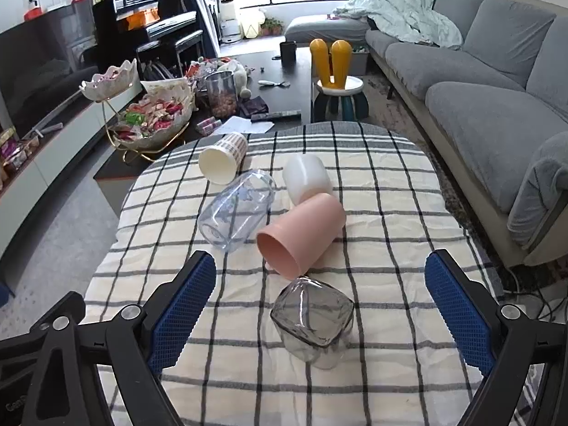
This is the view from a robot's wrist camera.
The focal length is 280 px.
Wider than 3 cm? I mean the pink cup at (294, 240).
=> Yep
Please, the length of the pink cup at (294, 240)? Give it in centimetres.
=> 11.9
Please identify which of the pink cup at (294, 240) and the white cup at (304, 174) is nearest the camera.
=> pink cup
